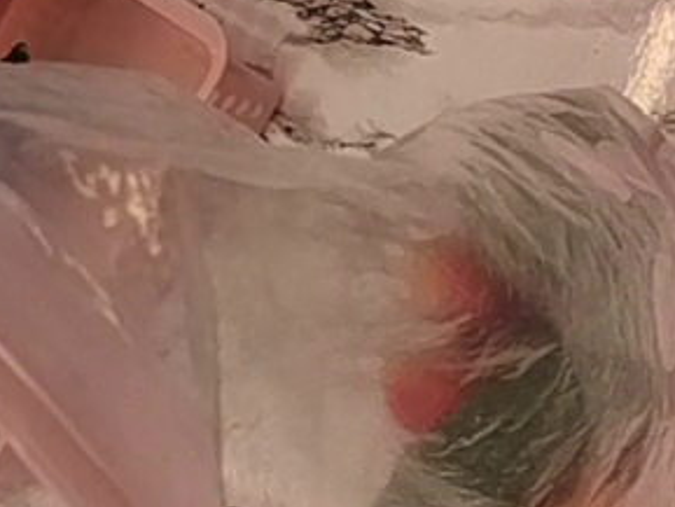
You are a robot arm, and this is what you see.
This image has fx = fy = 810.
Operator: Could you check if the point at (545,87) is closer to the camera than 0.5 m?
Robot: yes
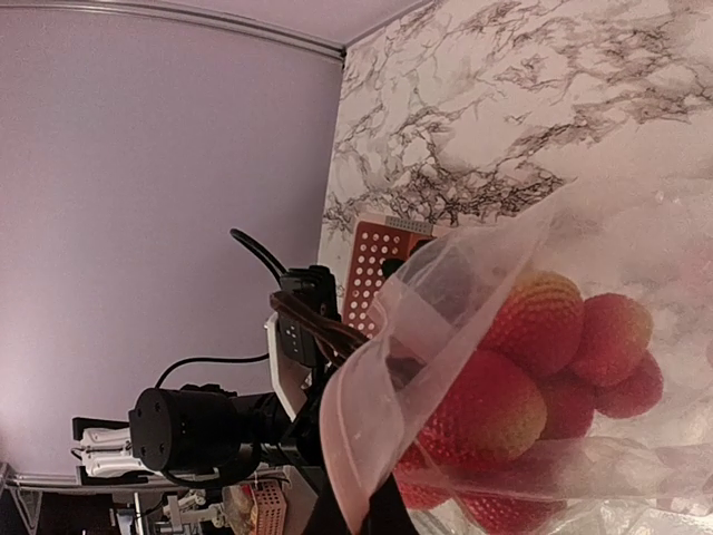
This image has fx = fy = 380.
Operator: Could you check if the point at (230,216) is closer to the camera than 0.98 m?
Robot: yes
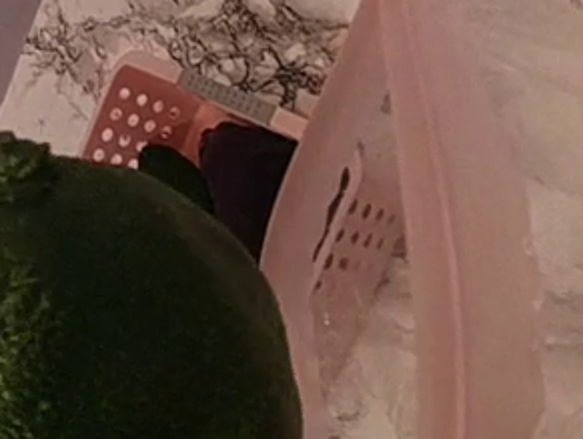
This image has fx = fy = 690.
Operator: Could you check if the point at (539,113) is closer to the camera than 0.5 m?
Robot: yes
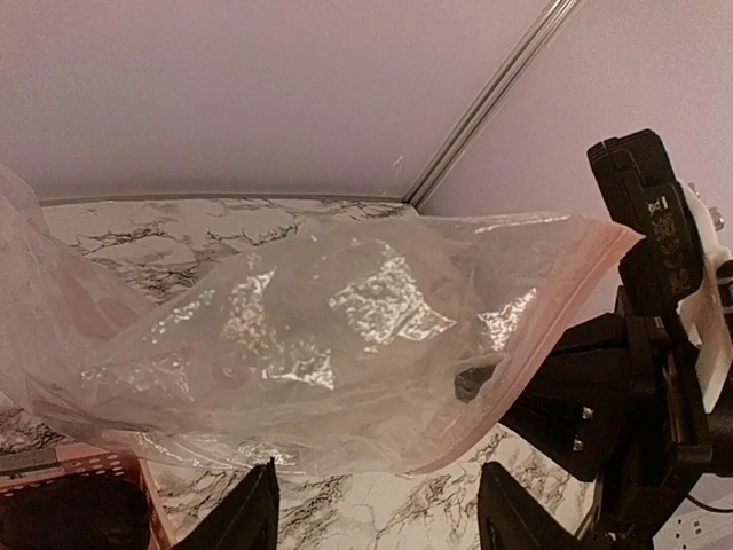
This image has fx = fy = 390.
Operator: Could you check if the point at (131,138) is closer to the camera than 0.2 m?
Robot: no
